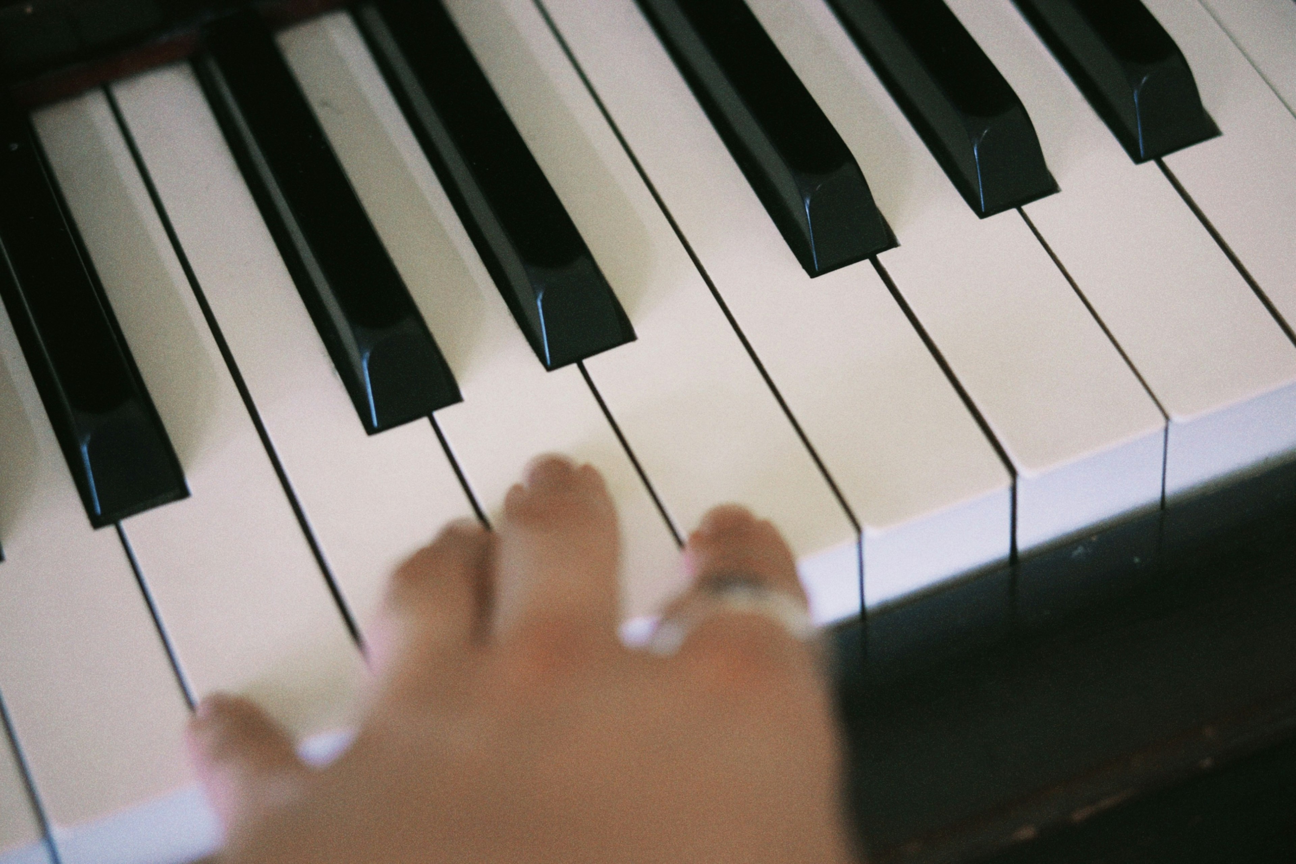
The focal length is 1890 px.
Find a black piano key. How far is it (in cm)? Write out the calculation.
Position in the image: (324, 230)
Endpoints: (219, 20), (417, 416)
Size in the image = √((417 - 219)² + (416 - 20)²) = 443 px
True size ≈ 9.0 cm
Depth = focal length × true size / size in the image = 1890 × 9.0 / 443 = 38.4 cm
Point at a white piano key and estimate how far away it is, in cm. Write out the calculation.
Position in the image: (232, 480)
Endpoints: (72, 101), (299, 733)
Size in the image = √((299 - 72)² + (733 - 101)²) = 672 px
True size ≈ 13.1 cm
Depth = focal length × true size / size in the image = 1890 × 13.1 / 672 = 36.8 cm
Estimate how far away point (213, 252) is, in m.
0.394
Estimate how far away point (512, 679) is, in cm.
33.9
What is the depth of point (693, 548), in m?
0.357
